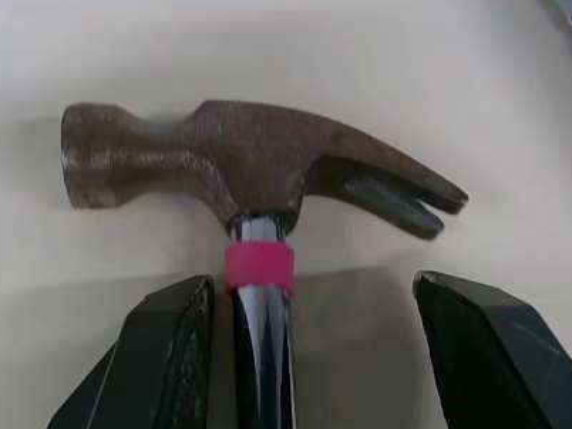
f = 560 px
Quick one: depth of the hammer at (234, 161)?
The camera is 3.9 in from the hammer at (234, 161).
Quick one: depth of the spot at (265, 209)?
The camera is 3.7 in from the spot at (265, 209).
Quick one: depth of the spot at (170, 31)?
The camera is 5.1 in from the spot at (170, 31).
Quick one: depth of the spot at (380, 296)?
The camera is 4.2 in from the spot at (380, 296).
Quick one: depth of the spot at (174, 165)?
The camera is 3.8 in from the spot at (174, 165).
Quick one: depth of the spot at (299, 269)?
The camera is 4.3 in from the spot at (299, 269).
